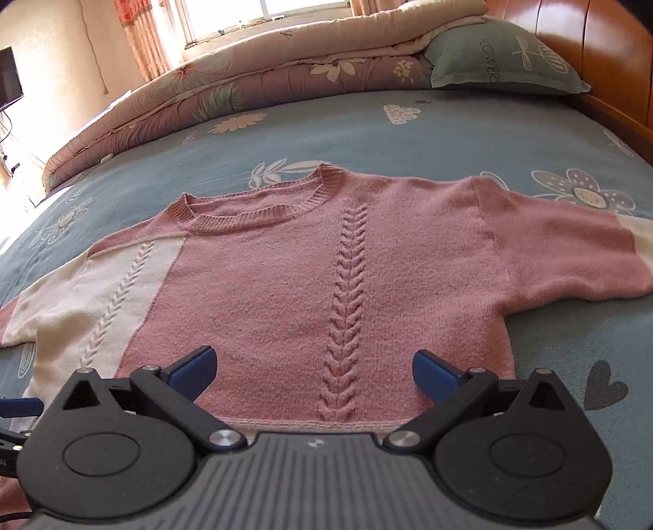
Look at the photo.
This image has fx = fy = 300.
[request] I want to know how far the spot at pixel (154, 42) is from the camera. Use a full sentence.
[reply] The depth of the spot at pixel (154, 42) is 161.4 centimeters.
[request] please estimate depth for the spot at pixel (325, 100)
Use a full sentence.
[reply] The spot at pixel (325, 100) has a depth from the camera of 67.9 centimeters.
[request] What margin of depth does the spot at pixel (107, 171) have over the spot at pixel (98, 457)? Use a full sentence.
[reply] The camera's distance to the spot at pixel (107, 171) is greater than its distance to the spot at pixel (98, 457) by 66.3 centimeters.
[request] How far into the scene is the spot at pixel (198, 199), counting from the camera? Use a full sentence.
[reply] The distance between the lens and the spot at pixel (198, 199) is 37.9 centimeters.
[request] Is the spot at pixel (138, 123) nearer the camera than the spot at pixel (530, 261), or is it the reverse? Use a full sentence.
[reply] For the spot at pixel (138, 123) versus the spot at pixel (530, 261), closer to the camera is the spot at pixel (530, 261).
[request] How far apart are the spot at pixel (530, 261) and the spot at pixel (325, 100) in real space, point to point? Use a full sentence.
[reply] The distance of the spot at pixel (530, 261) from the spot at pixel (325, 100) is about 67.9 centimeters.
